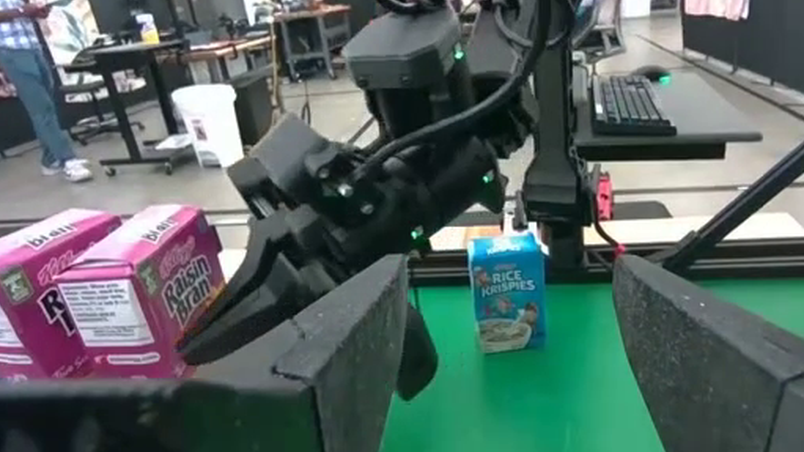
longest side of the light blue box located at <504, 259> = 124 millimetres
the light blue box located at <504, 259> physical width = 72 millimetres
shallower of the light blue box located at <504, 259> and the pink Raisin Bran cereal box located at <137, 285> = the pink Raisin Bran cereal box
